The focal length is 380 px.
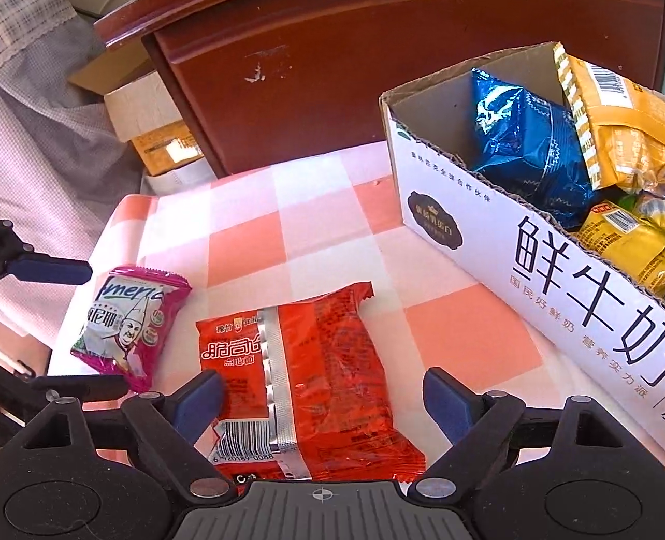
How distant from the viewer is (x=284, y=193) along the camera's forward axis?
0.928ft

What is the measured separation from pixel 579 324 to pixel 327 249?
149 millimetres

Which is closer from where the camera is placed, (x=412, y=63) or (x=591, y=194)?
(x=591, y=194)

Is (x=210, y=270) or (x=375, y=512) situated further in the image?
(x=210, y=270)

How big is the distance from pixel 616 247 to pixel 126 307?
0.252 m

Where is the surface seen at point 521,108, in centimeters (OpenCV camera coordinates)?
(9.7, -8.4, 17.0)

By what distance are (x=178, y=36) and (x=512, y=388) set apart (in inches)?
11.65

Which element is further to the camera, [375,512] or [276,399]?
[276,399]

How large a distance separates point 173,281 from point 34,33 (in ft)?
1.331

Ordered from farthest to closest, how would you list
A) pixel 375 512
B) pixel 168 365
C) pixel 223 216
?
pixel 223 216, pixel 168 365, pixel 375 512

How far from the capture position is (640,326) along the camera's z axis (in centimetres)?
10.1

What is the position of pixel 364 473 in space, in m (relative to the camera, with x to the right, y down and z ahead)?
(0.013, 0.080, 0.137)

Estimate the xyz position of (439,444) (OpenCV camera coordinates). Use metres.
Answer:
(0.046, 0.074, 0.148)

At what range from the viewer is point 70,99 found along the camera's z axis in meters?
0.358

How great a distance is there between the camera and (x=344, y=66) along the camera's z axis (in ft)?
0.824

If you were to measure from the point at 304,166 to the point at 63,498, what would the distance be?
0.282m

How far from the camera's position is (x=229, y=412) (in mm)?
145

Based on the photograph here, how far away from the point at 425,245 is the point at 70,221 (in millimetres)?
418

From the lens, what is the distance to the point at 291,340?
165 millimetres

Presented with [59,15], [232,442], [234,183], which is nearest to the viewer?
[232,442]

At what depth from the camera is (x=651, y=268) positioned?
0.119 metres

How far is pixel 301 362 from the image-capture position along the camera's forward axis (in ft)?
0.515

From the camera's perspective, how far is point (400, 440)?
0.139 meters
